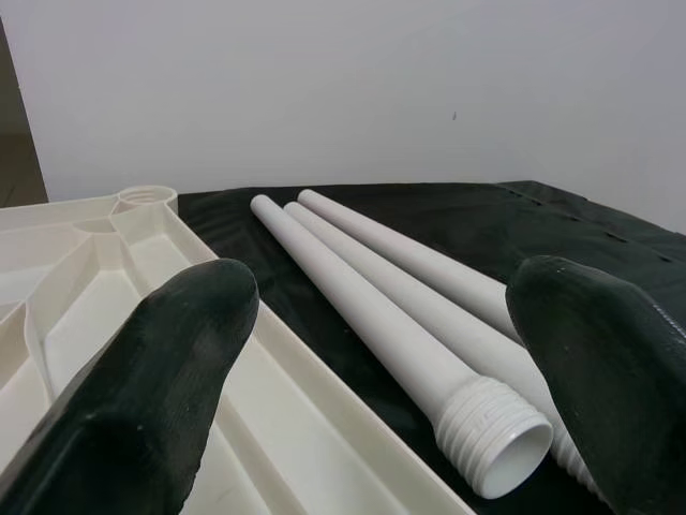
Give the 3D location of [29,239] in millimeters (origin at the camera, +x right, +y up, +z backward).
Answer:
(-254, 15, -343)

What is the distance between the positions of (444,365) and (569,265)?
6.47 inches

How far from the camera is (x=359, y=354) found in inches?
11.66

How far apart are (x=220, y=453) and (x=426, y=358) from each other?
119 millimetres

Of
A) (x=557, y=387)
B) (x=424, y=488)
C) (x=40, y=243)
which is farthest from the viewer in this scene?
(x=40, y=243)

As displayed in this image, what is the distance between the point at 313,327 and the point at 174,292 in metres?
0.242

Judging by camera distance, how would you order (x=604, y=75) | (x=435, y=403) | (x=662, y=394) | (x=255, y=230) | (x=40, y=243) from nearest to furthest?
(x=662, y=394) < (x=435, y=403) < (x=40, y=243) < (x=255, y=230) < (x=604, y=75)

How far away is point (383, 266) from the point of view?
1.213ft

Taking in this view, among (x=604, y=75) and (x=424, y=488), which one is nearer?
(x=424, y=488)

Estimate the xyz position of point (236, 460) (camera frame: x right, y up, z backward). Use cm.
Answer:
(-5.0, -9.1, -19.5)

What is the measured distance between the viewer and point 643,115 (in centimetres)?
86.6

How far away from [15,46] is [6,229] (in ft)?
0.597

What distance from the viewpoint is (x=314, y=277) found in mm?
364

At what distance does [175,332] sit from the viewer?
0.215ft

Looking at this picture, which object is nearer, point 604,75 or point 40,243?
point 40,243

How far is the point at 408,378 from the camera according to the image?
0.251 m

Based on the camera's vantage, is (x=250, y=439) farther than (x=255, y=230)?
No

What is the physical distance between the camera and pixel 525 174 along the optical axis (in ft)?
2.647

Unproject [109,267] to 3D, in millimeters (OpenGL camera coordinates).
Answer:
(-187, -7, -339)

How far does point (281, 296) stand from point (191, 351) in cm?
28.0

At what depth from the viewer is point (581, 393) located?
0.248ft

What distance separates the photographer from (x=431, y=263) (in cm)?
38.3

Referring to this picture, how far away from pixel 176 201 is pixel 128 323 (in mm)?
420
